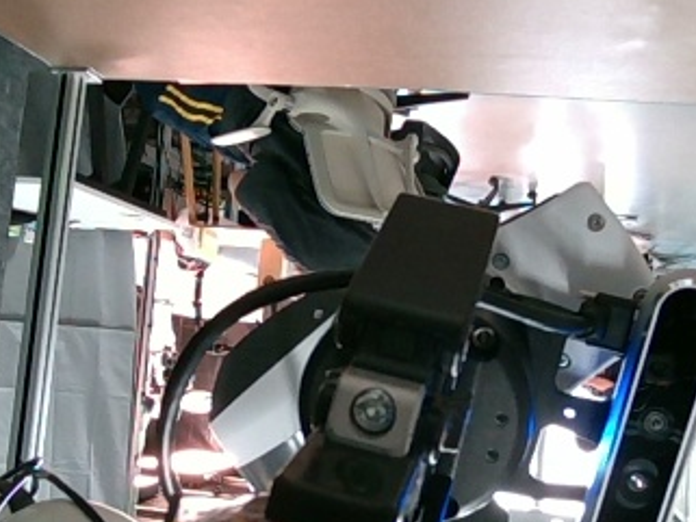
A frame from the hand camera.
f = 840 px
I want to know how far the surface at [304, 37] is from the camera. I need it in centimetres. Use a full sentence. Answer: The estimated depth of the surface at [304, 37] from the camera is 121.1 centimetres.
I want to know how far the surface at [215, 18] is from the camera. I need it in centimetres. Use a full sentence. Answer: The estimated depth of the surface at [215, 18] from the camera is 117.3 centimetres.
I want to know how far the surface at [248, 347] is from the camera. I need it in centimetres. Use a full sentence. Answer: The estimated depth of the surface at [248, 347] from the camera is 27.7 centimetres.
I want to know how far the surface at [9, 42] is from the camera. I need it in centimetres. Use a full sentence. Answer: The estimated depth of the surface at [9, 42] from the camera is 140.2 centimetres.
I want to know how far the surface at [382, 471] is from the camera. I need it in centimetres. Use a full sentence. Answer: The estimated depth of the surface at [382, 471] from the camera is 15.0 centimetres.
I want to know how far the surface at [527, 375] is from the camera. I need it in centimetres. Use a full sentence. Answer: The estimated depth of the surface at [527, 375] from the camera is 25.6 centimetres.
